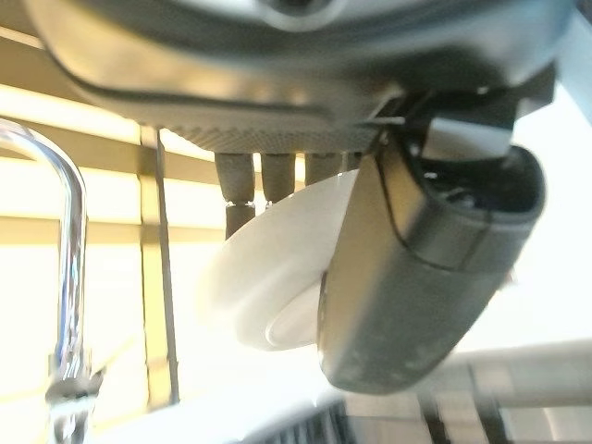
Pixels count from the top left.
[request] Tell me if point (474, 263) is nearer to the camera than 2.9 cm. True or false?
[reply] False
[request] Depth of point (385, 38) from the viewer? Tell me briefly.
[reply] 4.6 cm or so.
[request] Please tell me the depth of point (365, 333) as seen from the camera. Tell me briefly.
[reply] Close to 8.0 cm.
